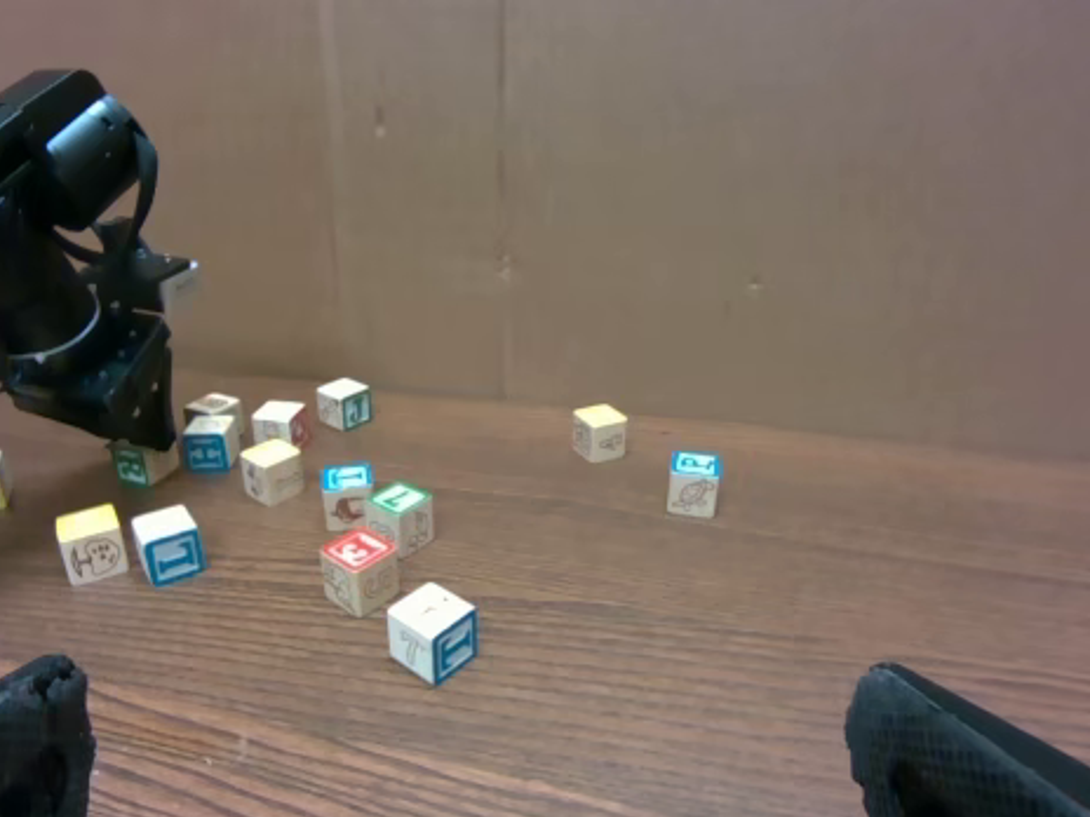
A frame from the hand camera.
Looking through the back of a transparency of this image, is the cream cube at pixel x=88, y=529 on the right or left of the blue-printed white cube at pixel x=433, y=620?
right
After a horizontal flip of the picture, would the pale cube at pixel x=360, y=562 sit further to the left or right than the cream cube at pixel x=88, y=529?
left
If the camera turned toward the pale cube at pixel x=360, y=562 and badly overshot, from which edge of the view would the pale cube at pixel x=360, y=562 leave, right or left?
right
